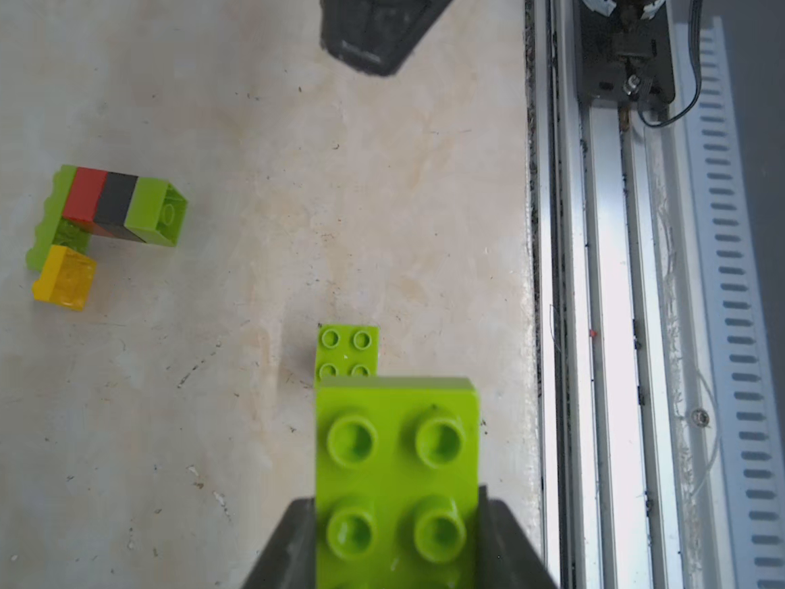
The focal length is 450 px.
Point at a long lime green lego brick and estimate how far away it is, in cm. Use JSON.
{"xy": [397, 429], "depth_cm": 8.2}
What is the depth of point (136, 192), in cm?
27.4
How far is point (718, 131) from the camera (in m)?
0.331
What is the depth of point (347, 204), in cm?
31.1
